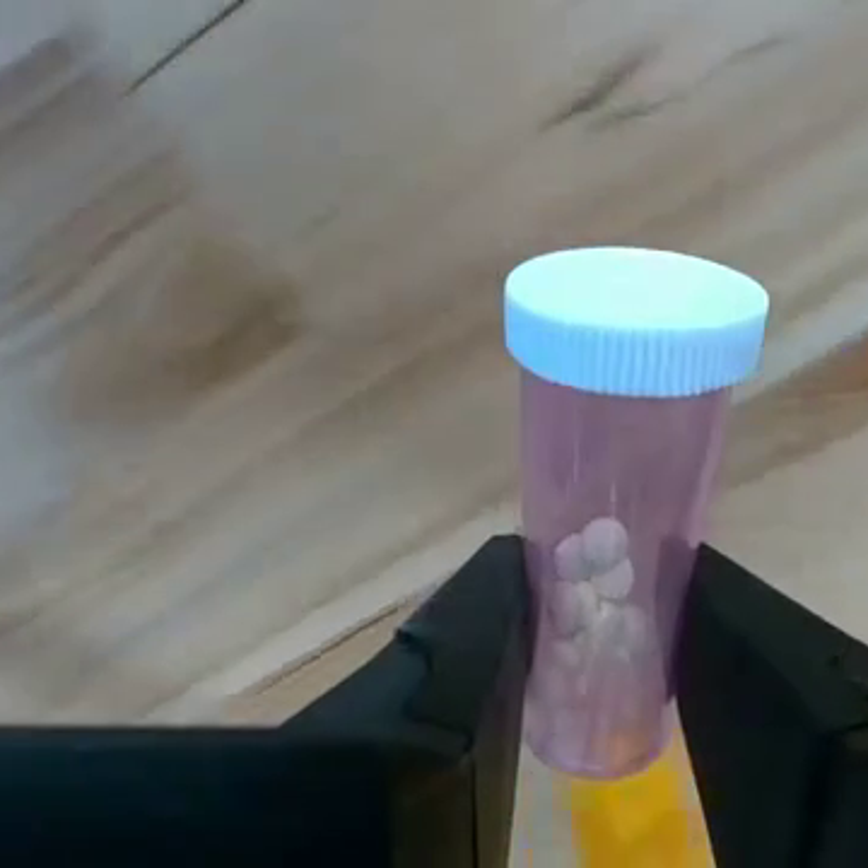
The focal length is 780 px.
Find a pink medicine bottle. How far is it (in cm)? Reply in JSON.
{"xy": [632, 321], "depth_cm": 7.6}
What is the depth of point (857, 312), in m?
0.118
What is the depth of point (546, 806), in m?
0.154
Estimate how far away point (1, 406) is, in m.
0.104
